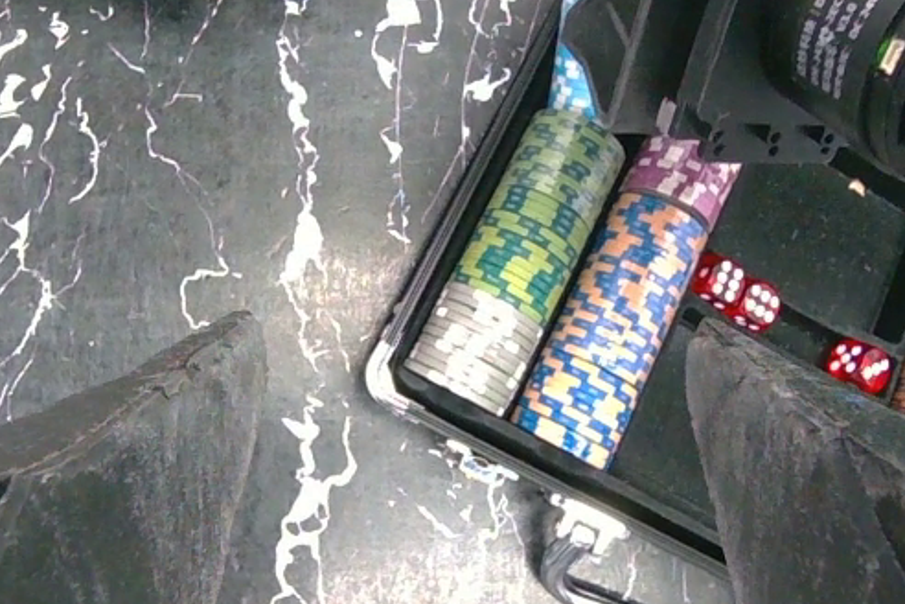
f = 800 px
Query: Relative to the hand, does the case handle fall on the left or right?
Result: right
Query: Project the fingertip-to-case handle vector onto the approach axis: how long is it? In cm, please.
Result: 2.2 centimeters
